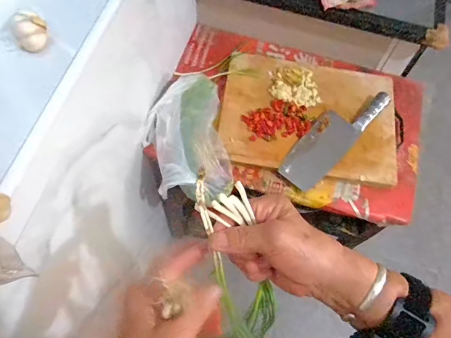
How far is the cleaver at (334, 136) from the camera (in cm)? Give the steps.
Edges: (385, 92), (295, 188)
Actual size ~ 29.1 cm
Size in pixels = sqrt((385 - 295)**2 + (188 - 92)**2) = 132 px
Focal length ~ 340 px
Distance from the camera = focal length * actual size / size in pixels = 340 * 29.1 / 132 = 75.0 cm
